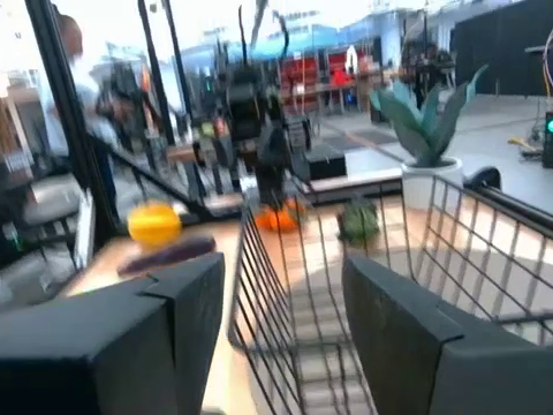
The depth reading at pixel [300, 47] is 440.3 cm.
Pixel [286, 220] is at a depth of 67.2 cm.
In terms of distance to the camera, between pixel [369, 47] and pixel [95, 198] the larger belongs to pixel [369, 47].
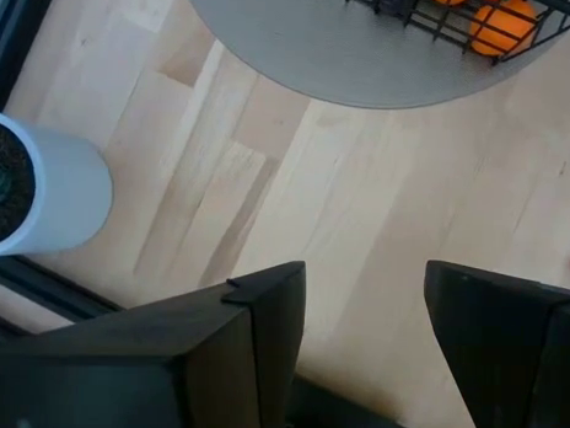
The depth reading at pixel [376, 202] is 31.1 cm.
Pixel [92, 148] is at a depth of 34.6 cm.
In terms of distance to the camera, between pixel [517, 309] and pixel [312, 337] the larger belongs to pixel [312, 337].
